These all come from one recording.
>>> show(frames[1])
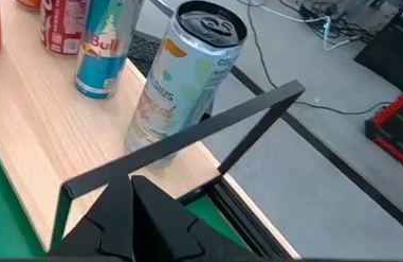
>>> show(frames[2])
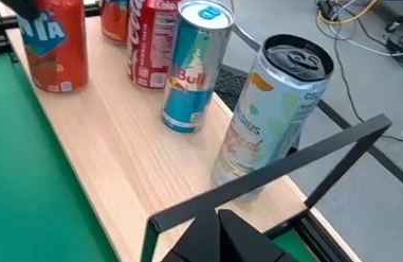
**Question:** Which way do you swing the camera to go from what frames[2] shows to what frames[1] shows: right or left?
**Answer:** Right.

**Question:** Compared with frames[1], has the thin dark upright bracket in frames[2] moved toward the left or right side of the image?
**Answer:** Right.

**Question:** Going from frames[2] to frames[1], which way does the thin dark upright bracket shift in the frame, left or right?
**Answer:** Left.

